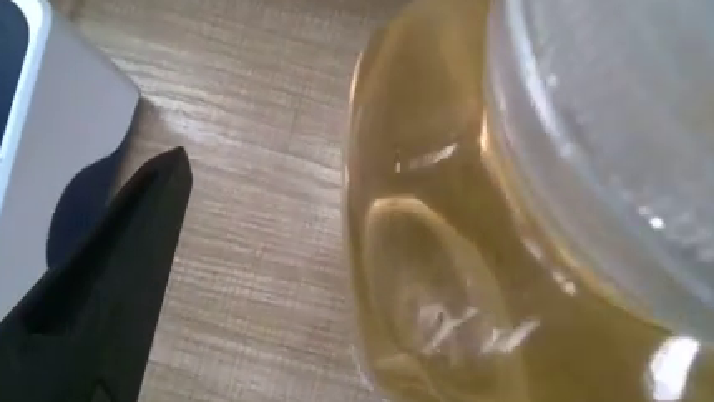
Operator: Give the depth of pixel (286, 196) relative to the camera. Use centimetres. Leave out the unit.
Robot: 18.3
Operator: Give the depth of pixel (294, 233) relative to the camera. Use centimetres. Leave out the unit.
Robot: 18.0
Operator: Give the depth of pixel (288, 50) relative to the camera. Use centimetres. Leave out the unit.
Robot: 19.5
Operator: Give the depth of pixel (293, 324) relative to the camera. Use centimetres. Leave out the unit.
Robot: 17.4
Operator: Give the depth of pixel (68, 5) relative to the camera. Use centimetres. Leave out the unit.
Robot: 19.4
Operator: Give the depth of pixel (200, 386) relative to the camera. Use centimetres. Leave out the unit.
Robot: 16.8
